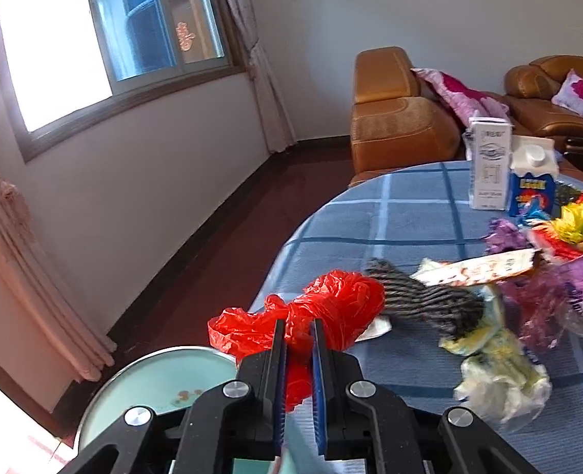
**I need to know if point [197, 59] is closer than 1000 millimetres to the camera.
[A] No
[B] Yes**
A

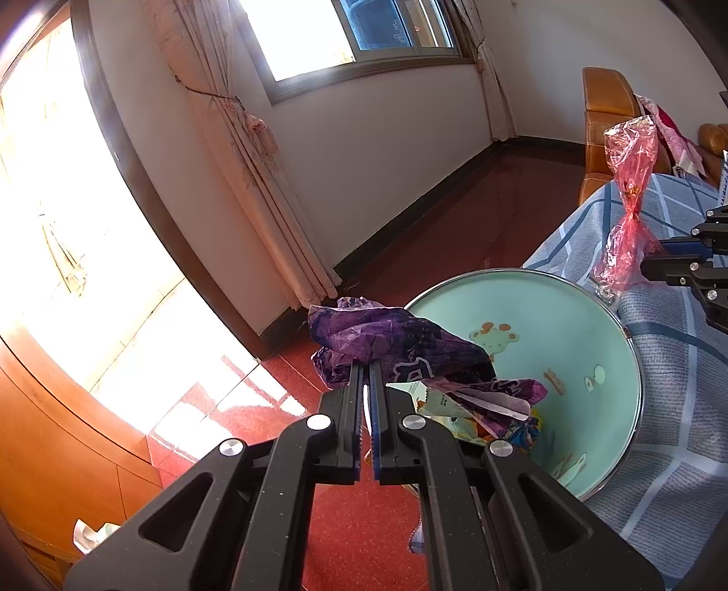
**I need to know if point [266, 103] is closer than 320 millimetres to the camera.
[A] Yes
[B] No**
B

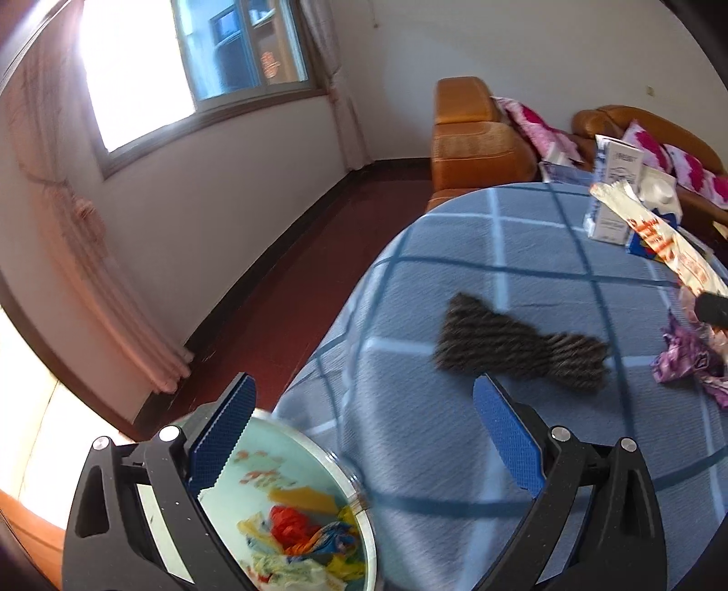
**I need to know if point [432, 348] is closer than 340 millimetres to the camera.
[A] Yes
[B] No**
A

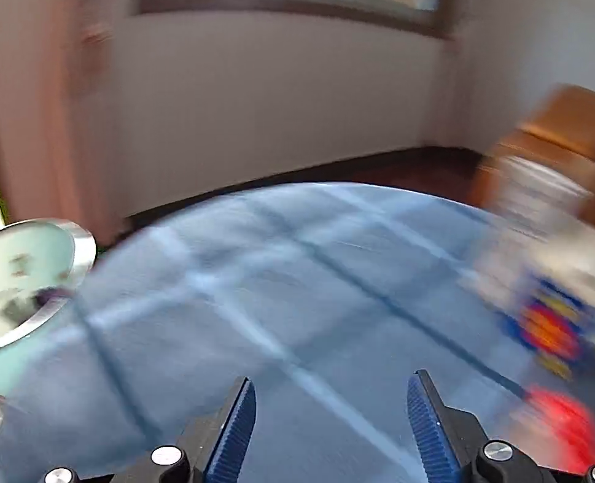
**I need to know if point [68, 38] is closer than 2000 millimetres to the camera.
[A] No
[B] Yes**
B

